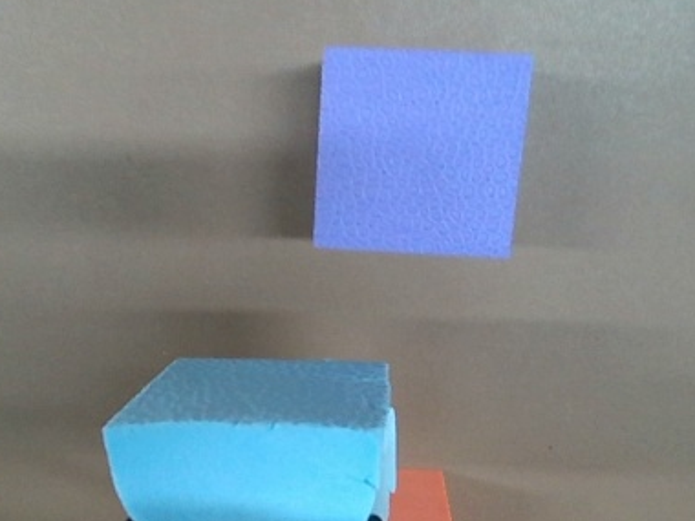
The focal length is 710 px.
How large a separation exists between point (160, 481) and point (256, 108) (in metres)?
0.163

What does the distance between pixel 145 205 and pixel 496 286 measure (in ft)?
0.458

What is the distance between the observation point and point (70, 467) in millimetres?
298

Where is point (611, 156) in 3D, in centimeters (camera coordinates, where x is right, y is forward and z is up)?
(9.5, 26.6, 3.8)

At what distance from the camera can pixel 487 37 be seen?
0.845 feet

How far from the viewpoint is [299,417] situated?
0.137 meters

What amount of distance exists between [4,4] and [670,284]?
270mm

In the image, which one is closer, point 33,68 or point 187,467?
point 187,467

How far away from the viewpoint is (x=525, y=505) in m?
0.297

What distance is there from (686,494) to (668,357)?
6.2 cm

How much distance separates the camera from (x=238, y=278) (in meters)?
0.278

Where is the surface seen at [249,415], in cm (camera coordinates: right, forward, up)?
(-1.9, 13.6, -3.0)

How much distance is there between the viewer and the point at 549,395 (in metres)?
0.286

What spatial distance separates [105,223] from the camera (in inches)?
10.81

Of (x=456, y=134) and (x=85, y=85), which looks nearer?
(x=456, y=134)

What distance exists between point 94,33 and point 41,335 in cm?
12.2

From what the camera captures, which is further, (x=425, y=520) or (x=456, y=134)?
(x=425, y=520)

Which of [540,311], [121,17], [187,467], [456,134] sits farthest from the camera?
[540,311]

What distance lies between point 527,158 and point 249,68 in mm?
107

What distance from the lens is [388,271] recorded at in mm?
277

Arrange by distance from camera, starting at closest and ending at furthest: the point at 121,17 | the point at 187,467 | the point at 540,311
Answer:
the point at 187,467
the point at 121,17
the point at 540,311

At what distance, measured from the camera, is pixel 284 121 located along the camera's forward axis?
0.868ft

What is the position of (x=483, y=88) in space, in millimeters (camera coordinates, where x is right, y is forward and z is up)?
(38, 205, 48)
